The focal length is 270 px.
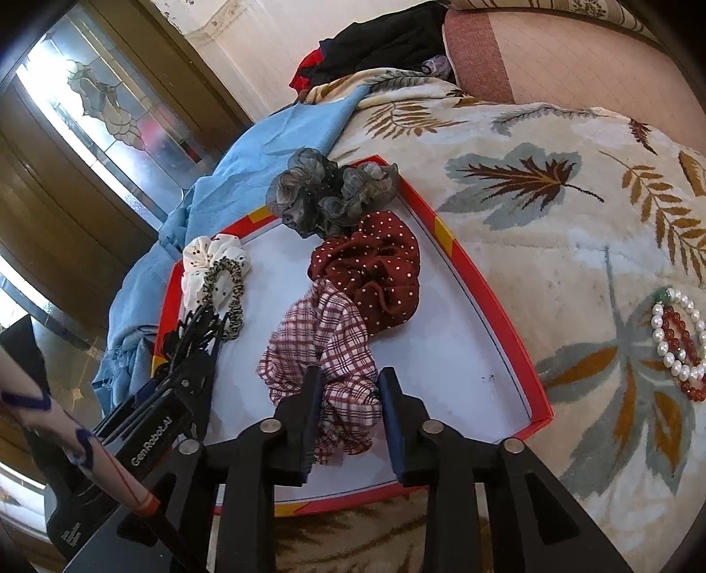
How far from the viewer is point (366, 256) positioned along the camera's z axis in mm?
158

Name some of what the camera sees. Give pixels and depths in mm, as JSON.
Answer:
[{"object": "plaid scrunchie", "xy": [327, 344], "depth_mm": 128}, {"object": "red-rimmed white tray", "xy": [480, 300], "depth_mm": 141}, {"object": "grey sheer scrunchie", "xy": [327, 190], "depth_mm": 192}, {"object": "dark red dotted scrunchie", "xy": [374, 269], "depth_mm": 149}]

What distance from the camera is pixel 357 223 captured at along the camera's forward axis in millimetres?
188

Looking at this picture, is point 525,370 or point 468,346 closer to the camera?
point 525,370

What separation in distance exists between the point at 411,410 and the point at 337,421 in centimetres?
4.1

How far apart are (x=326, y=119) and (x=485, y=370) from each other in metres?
0.451

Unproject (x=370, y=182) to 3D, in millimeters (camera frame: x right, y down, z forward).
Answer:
(17, -91, 188)

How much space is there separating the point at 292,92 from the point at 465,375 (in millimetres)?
1106

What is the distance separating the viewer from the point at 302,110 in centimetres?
46.5

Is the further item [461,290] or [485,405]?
[461,290]

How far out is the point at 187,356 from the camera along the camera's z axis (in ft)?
0.564

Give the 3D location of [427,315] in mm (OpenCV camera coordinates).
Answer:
(49, 7, 161)

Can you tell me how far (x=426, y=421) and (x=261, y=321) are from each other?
0.520ft

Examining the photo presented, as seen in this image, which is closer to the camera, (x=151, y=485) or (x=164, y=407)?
(x=151, y=485)

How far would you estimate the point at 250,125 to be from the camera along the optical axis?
900mm

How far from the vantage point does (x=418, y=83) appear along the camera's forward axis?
357 mm

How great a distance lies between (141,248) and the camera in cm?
71.1

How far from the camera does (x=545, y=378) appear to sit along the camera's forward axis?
0.113 metres
